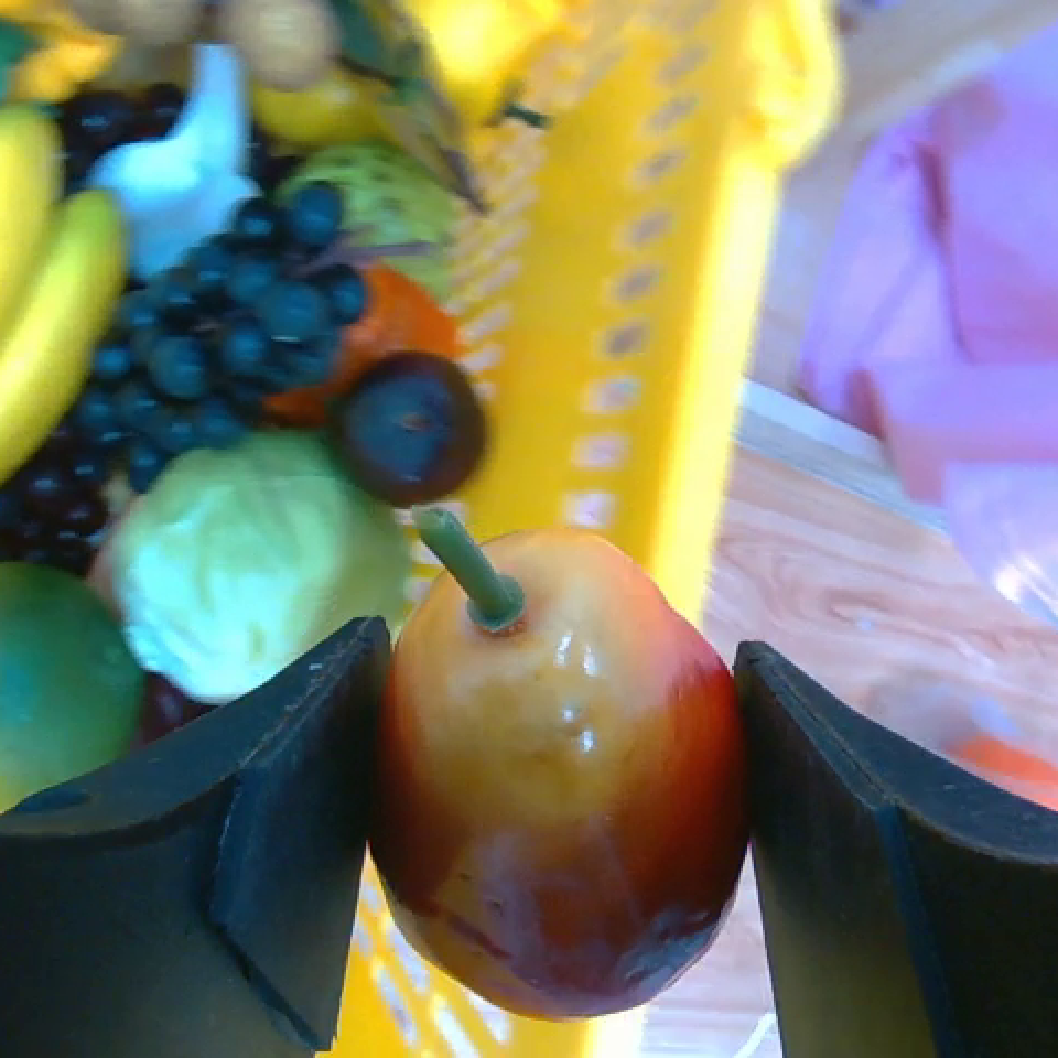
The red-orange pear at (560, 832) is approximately 5.1 centimetres in width.
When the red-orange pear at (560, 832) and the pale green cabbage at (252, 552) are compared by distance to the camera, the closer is the red-orange pear.
